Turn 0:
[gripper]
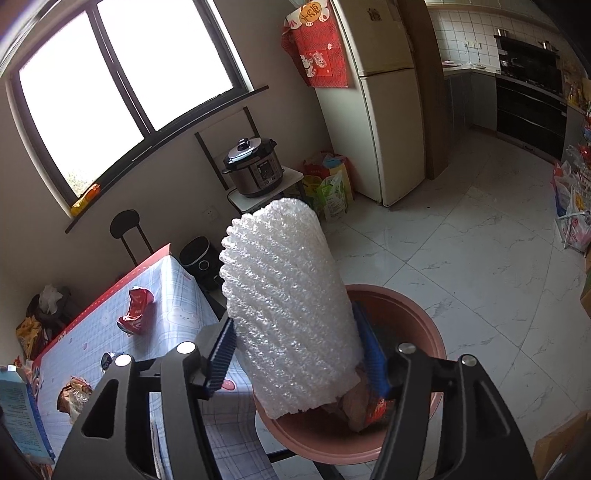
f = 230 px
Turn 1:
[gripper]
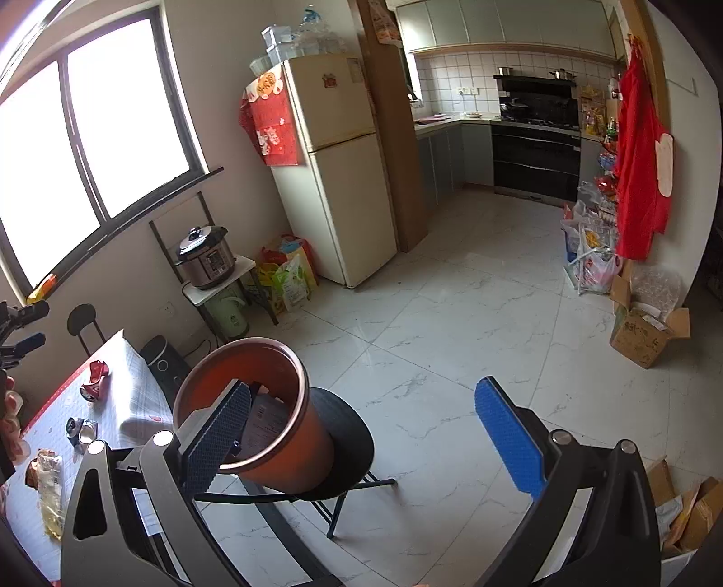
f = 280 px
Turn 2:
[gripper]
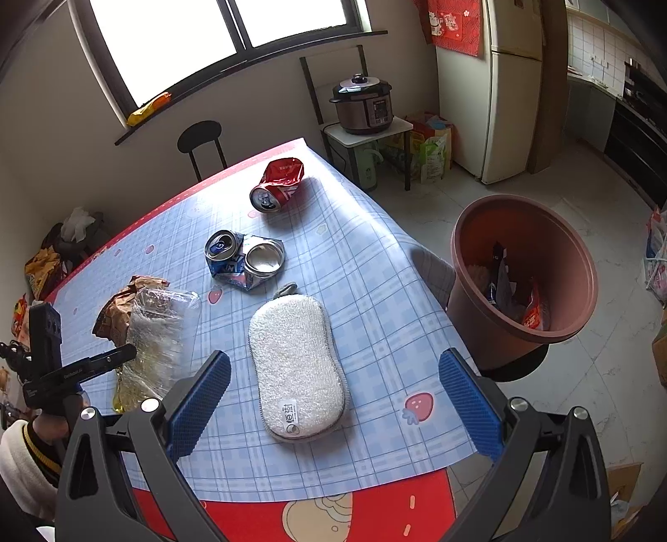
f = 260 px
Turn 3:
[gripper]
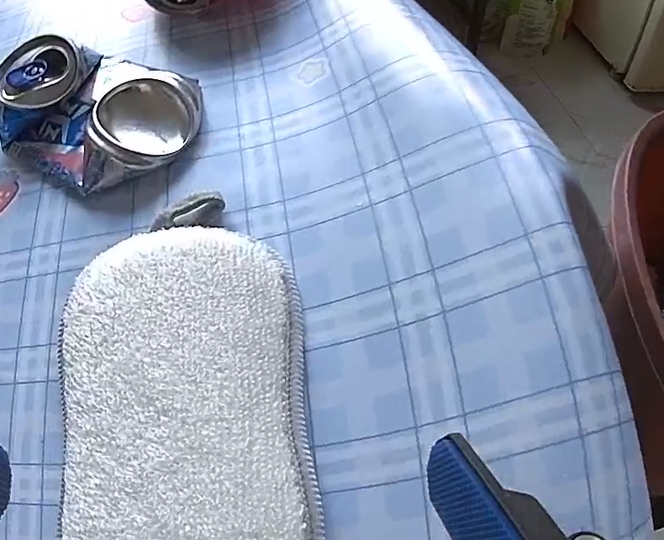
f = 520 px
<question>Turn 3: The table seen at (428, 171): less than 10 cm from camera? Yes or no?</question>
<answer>No</answer>
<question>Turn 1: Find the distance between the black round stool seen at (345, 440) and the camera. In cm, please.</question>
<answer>Along the camera's viewing axis, the black round stool seen at (345, 440) is 57.7 cm out.</answer>
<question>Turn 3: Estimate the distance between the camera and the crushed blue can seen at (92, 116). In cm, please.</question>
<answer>The crushed blue can seen at (92, 116) lies at roughly 21.6 cm from the camera.</answer>
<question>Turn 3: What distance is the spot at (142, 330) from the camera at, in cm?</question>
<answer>The spot at (142, 330) sits 16.9 cm from the camera.</answer>
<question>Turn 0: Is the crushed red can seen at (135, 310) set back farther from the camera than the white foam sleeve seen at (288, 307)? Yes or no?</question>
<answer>Yes</answer>
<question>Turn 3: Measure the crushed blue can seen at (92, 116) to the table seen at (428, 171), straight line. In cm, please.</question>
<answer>The straight-line distance between the crushed blue can seen at (92, 116) and the table seen at (428, 171) is 15.3 cm.</answer>
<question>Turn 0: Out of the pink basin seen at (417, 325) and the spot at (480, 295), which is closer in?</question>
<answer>Comparing how far the pink basin seen at (417, 325) and the spot at (480, 295) are from the camera, the nearer is the pink basin seen at (417, 325).</answer>
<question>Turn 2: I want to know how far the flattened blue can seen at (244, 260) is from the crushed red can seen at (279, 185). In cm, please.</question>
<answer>The estimated distance from the crushed red can seen at (279, 185) to the flattened blue can seen at (244, 260) is 12.6 cm.</answer>
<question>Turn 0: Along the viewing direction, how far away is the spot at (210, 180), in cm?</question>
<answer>The image puts the spot at (210, 180) at a depth of 133.3 cm.</answer>
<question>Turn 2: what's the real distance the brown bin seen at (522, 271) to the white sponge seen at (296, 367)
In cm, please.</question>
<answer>A string stretched from the brown bin seen at (522, 271) to the white sponge seen at (296, 367) would measure 47.2 cm.</answer>
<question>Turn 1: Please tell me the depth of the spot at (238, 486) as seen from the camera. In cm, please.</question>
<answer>From where the picture was taken, the spot at (238, 486) is about 86.6 cm away.</answer>
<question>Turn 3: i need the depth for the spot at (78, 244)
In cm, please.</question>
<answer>Relative to the camera, the spot at (78, 244) sits at a depth of 21.1 cm.</answer>
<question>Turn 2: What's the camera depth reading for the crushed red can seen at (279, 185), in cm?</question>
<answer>The camera is separated from the crushed red can seen at (279, 185) by 36.2 cm.</answer>
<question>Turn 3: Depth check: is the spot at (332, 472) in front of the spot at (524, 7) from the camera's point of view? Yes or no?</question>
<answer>Yes</answer>
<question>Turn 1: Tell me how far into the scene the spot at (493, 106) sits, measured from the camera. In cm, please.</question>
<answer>Along the camera's viewing axis, the spot at (493, 106) is 228.1 cm out.</answer>
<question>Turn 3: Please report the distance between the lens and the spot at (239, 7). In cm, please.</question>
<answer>From the lens, the spot at (239, 7) is about 29.1 cm away.</answer>
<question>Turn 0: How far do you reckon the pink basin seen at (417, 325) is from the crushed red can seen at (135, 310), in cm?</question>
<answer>The straight-line distance between the pink basin seen at (417, 325) and the crushed red can seen at (135, 310) is 50.9 cm.</answer>
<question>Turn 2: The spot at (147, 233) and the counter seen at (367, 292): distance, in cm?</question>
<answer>The actual distance between the spot at (147, 233) and the counter seen at (367, 292) is close to 55.3 cm.</answer>
